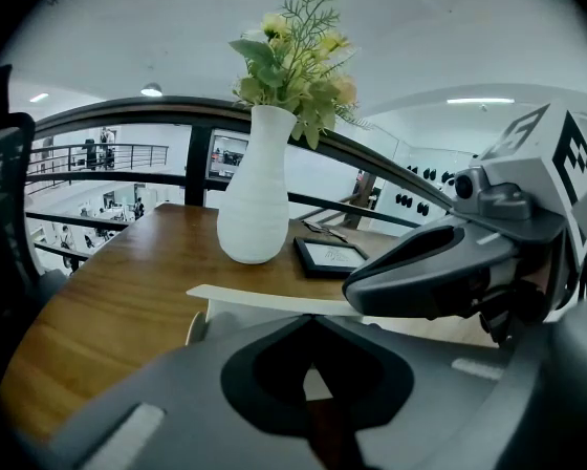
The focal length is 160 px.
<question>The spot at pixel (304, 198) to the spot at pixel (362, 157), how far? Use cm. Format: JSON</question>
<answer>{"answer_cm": 24.7}</answer>
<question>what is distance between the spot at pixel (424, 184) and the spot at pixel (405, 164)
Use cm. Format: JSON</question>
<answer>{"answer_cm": 369.0}</answer>
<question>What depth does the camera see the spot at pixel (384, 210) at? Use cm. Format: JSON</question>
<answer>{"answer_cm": 367.5}</answer>
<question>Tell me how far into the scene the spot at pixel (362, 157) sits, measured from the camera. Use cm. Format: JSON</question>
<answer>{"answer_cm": 48.4}</answer>
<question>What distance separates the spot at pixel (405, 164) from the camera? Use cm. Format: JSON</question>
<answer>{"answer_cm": 318.9}</answer>
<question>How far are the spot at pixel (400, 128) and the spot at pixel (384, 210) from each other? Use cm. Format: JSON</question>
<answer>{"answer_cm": 203.1}</answer>
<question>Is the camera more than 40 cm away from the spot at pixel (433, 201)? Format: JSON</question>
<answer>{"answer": true}</answer>
